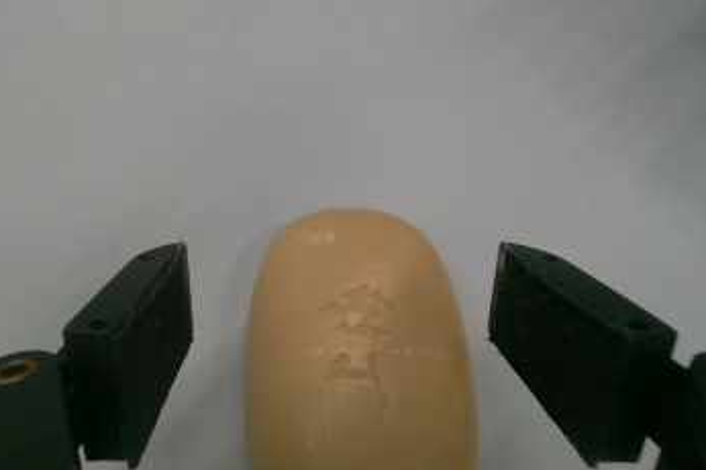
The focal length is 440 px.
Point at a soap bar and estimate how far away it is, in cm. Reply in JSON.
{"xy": [362, 411], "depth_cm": 9.7}
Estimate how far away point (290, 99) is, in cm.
18.1
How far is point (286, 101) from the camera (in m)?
0.180
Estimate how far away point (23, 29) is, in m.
0.204
